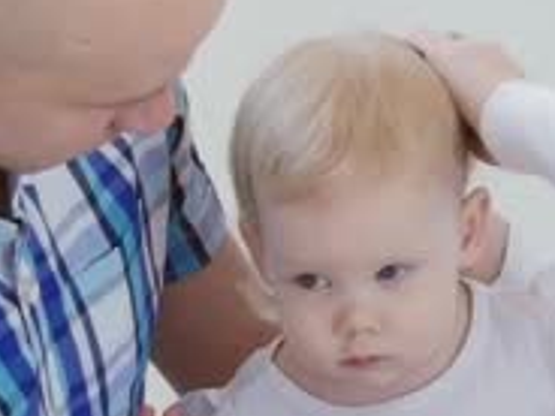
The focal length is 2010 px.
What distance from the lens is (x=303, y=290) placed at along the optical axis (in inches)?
45.3

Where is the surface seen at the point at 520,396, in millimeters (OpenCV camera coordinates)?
(142, 110, 1189)

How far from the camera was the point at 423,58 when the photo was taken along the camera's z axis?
118cm

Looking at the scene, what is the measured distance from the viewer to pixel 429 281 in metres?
1.15

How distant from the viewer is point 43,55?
93 cm

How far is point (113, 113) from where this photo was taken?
974 millimetres

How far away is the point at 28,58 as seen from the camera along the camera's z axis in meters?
0.93

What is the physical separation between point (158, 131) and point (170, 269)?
20cm

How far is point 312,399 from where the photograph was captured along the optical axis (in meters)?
1.20

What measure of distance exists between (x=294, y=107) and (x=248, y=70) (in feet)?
5.47

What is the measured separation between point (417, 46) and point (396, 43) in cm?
3

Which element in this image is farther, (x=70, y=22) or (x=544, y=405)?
(x=544, y=405)

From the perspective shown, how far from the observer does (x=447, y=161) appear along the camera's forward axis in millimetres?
1147

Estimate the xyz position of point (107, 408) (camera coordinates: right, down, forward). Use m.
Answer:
(-0.10, 0.11, 1.13)

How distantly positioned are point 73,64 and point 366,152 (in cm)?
23

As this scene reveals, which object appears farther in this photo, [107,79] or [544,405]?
[544,405]

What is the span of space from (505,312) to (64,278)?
291mm

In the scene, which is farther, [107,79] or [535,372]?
[535,372]

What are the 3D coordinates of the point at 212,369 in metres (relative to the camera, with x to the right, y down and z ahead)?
(-0.04, 0.11, 1.33)

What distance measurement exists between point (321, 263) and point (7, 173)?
0.19 m

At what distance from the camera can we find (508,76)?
117 cm
